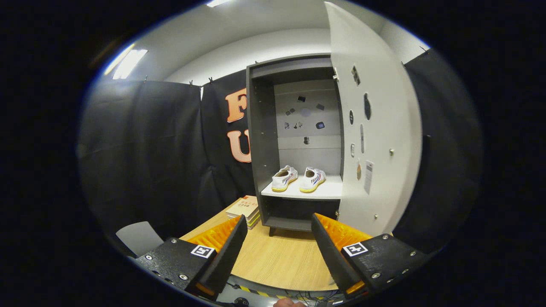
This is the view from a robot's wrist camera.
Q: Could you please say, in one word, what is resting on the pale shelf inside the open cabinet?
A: Shoes
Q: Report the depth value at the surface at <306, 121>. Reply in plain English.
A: The camera is 71.0 centimetres from the surface at <306, 121>.
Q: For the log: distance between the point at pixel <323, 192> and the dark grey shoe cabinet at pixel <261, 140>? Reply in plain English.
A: That's roughly 35.2 centimetres.
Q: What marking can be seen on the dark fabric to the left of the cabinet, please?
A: Large orange letters
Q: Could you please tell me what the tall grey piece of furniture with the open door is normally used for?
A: It is normally used for storing things behind a door.
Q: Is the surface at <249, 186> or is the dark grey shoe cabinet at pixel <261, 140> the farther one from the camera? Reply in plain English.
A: The surface at <249, 186> is deeper.
